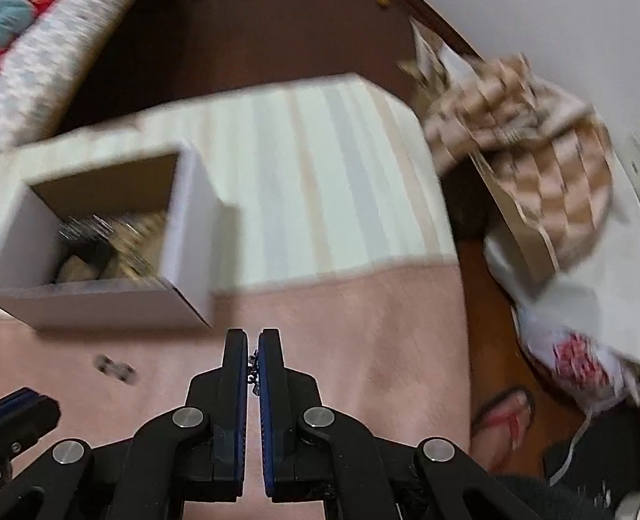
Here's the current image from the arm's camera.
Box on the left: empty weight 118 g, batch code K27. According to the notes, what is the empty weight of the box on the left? 118 g
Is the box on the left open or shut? Open
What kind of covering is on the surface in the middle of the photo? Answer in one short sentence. The surface is covered with cloth that is partly striped and partly plain pink.
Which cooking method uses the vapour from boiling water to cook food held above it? Steaming
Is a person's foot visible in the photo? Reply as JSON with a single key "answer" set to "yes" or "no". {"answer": "yes"}
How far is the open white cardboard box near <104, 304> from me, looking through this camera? Around 22.9 centimeters.
